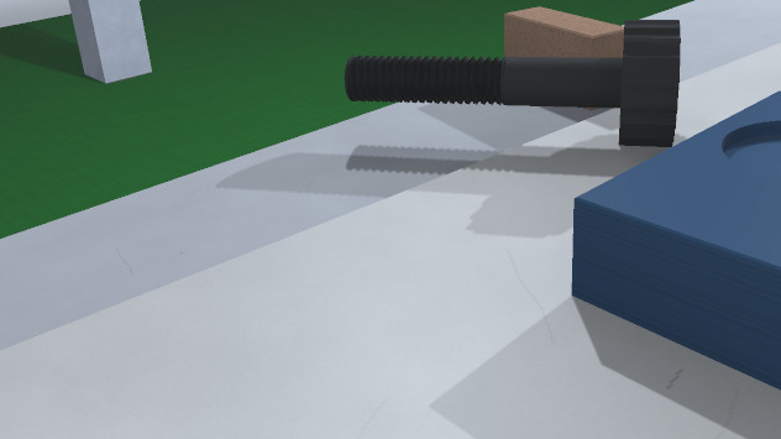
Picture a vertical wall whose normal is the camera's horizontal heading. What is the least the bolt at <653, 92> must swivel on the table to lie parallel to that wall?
16 degrees.
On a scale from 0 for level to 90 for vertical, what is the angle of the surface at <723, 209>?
0 degrees.
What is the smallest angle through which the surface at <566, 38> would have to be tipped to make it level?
89 degrees.
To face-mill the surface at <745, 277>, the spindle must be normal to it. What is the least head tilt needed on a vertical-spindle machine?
90 degrees.
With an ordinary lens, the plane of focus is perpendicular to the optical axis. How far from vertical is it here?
27 degrees.
